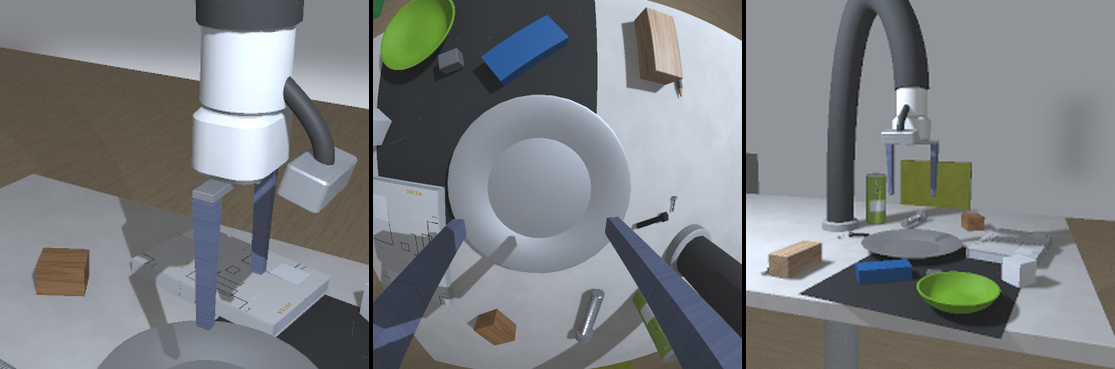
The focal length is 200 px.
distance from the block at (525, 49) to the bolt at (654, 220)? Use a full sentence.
Taking depth into account, the block at (525, 49) and the bolt at (654, 220) are 25.4 cm apart.

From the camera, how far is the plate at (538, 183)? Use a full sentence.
The distance from the camera to the plate at (538, 183) is 21.9 cm.

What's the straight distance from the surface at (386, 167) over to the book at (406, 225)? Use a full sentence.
The surface at (386, 167) and the book at (406, 225) sit about 8.8 cm from each other.

